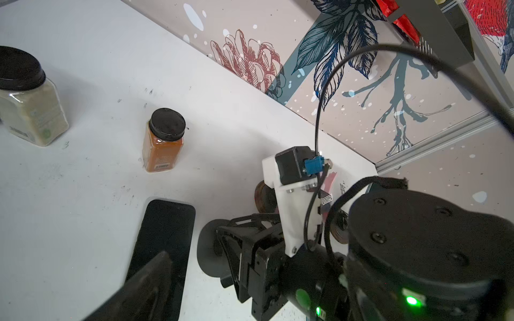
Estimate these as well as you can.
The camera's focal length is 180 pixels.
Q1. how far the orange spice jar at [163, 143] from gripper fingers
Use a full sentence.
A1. The distance separating the orange spice jar at [163, 143] from the fingertips is 20.0 centimeters.

